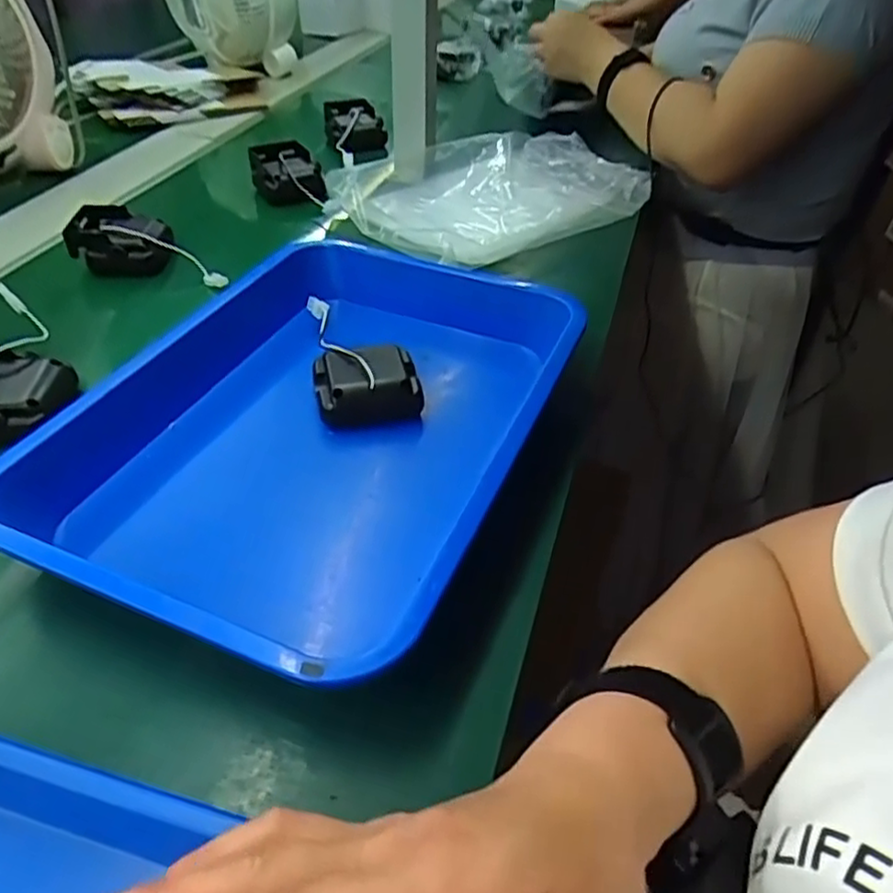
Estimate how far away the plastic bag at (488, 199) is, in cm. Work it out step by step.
Opposite edges: (373, 240), (646, 171)
Actual span ~ 30.1 cm
Span in the image = sqrt((646 - 373)**2 + (240 - 171)**2) = 282 px
Focal length ~ 690 px
Distance = focal length * actual span / span in the image = 690 * 30.1 / 282 = 73.6 cm
